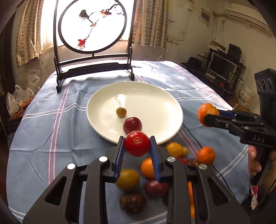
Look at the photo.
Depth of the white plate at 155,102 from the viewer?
It's 0.336 m away.
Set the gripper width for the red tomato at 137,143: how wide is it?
About 0.027 m.
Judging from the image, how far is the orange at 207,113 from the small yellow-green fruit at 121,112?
0.193 m
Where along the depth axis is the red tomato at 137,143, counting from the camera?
The depth is 0.104 m.
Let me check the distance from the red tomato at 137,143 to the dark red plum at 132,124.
That's roughly 0.112 m.
